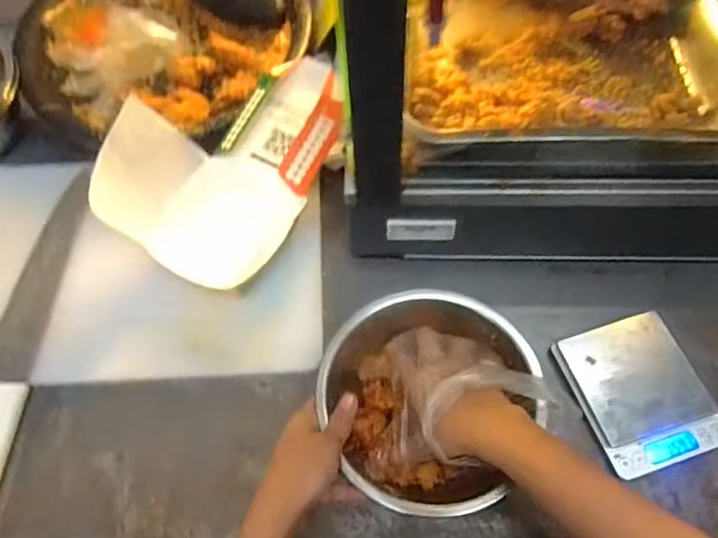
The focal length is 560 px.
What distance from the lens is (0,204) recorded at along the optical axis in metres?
0.610

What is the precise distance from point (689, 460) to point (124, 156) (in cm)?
54.6

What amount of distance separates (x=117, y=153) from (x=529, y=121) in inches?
13.49

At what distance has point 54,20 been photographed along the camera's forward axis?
665mm

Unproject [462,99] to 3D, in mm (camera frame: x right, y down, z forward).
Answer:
(88, -143, 477)

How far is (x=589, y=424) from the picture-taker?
48.7 cm

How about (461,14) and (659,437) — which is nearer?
(659,437)

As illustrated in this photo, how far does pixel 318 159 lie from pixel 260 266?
12.0 centimetres

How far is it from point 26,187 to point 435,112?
0.466 meters

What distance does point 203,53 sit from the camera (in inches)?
26.32

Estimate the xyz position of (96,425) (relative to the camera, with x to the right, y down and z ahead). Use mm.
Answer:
(-233, 138, 499)

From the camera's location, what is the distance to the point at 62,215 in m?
0.582

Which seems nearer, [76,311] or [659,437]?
[659,437]

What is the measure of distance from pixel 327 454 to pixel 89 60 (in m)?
0.458

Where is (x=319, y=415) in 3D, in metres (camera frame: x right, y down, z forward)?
(-0.031, 0.112, 0.431)

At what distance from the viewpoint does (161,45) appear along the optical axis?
0.598 meters

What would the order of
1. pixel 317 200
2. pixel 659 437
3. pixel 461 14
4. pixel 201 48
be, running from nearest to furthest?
pixel 659 437 < pixel 461 14 < pixel 317 200 < pixel 201 48

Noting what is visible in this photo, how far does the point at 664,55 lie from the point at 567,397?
1.037 ft

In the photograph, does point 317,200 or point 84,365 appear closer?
point 84,365

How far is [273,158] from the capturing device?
55.7 cm

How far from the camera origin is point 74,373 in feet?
1.700

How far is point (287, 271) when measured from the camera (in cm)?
57.1

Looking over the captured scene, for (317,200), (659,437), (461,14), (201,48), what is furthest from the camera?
(201,48)
